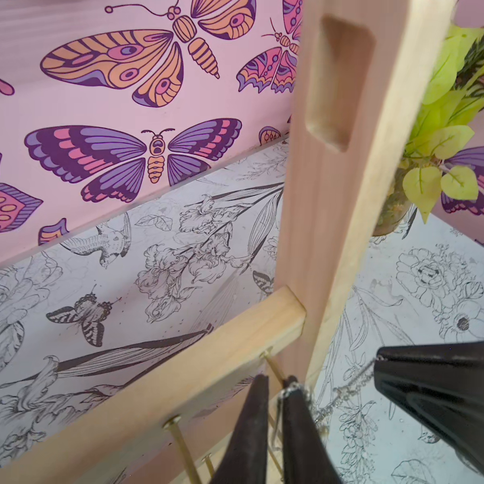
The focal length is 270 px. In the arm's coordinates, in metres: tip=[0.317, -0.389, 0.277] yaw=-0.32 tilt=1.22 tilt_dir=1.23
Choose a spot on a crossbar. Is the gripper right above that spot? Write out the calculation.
Crossbar: at (153, 398)
Spot straight below the gripper: (261, 470)
Gap right in the picture ≈ -0.041 m
Gap up in the picture ≈ -0.003 m
Picture right, in the arm's axes = (cos(yaw), sin(yaw)) = (cos(-0.32), sin(-0.32)) = (0.949, -0.315)
Picture up, in the arm's axes = (-sin(yaw), cos(yaw)) = (0.315, 0.949)
Move = gap right × picture right + gap up × picture up = -0.041 × (0.949, -0.315) + (-0.003) × (0.315, 0.949) = (-0.040, 0.010) m
Target = tip + move = (0.317, -0.389) + (-0.040, 0.010) = (0.277, -0.379) m
Length of the move = √((-0.040)² + 0.010²) = 0.041 m
Lined up (within 0.02 m)? 0.041 ≥ 0.02, so no
